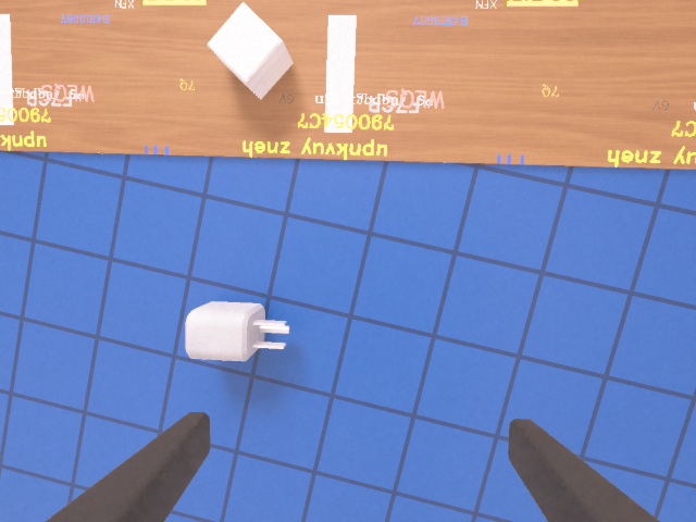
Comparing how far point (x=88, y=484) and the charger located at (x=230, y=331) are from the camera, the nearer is the charger located at (x=230, y=331).
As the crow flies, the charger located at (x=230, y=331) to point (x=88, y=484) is 168 millimetres.
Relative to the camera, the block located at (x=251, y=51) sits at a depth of 196 millimetres.
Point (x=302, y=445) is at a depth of 244 millimetres.
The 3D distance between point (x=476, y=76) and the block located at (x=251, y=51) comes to 124 millimetres.
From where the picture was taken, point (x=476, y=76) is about 217 millimetres away.
